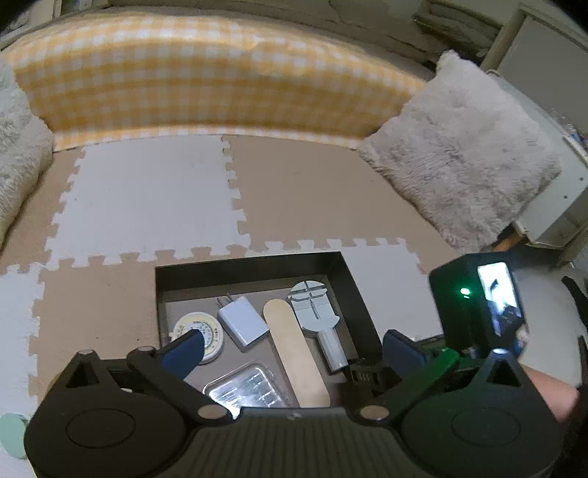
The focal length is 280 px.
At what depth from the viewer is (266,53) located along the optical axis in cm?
35.1

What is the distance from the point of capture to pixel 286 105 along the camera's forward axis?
46.7cm

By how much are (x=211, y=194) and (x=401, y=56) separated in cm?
174.0

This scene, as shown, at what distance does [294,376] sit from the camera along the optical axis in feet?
0.85

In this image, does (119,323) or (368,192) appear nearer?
(119,323)

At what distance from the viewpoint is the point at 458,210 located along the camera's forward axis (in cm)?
46.0

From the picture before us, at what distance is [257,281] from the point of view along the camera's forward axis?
30.2 cm

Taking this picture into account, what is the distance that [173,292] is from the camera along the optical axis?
0.27m

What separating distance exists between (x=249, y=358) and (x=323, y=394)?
0.278 feet

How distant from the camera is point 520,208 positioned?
1.381 feet

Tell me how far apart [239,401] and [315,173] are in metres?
0.41

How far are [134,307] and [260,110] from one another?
0.42 m

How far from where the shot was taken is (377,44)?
1.19 metres

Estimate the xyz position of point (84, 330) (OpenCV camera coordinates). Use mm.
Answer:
(-225, 67, 227)

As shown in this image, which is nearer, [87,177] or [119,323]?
[119,323]

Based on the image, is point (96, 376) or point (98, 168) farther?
point (98, 168)

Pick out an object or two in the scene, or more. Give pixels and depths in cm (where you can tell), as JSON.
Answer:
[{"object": "clear plastic case", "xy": [246, 390]}, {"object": "yellow checked cushion", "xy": [206, 77], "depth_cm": 36.2}, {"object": "black box", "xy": [250, 263], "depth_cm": 26.9}, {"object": "wooden stick", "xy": [294, 349], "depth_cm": 27.5}, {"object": "white cabinet", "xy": [551, 206]}, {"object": "round tape measure", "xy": [200, 324]}]

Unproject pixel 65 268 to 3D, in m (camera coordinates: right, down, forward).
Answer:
(-0.281, 0.001, 0.253)
